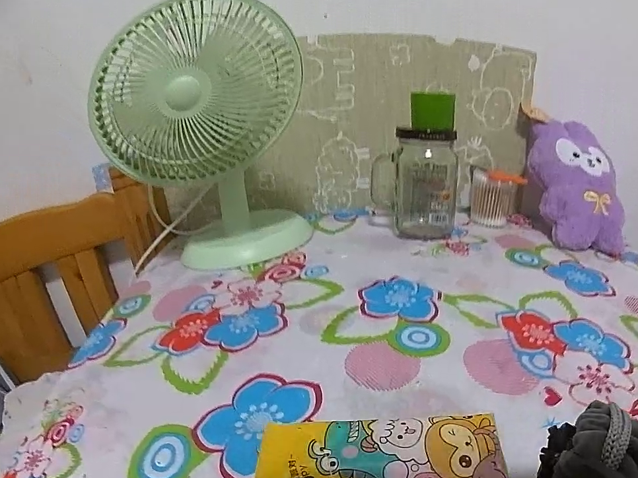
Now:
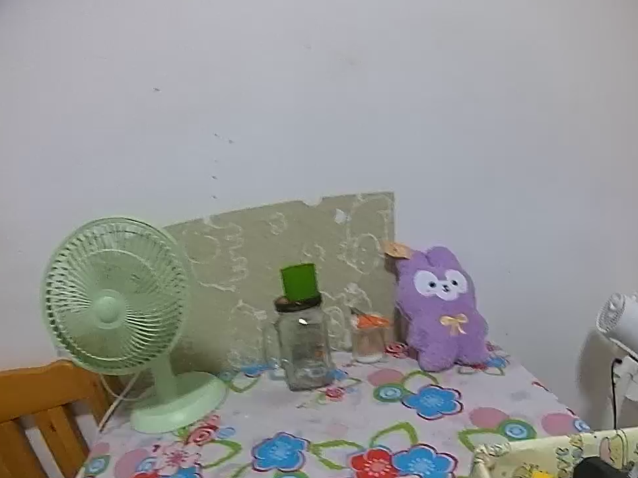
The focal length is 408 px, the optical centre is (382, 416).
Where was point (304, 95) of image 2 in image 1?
out of view
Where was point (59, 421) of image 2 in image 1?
[88, 269]
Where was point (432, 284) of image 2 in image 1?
[575, 154]
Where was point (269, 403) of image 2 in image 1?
[372, 246]
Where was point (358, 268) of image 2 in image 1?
[487, 122]
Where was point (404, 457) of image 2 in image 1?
[567, 330]
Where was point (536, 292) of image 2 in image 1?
out of view
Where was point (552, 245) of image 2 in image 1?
out of view
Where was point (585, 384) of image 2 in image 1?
out of view
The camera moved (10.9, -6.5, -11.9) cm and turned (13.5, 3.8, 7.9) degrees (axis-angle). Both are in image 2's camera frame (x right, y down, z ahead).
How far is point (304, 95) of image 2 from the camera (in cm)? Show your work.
In image 1: out of view, so can't triangulate
Estimated depth ≈ 50.7 cm
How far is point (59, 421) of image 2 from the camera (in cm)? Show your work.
In image 1: (88, 269)
Lens distortion: too large to triangulate
Estimated depth ≈ 64.1 cm
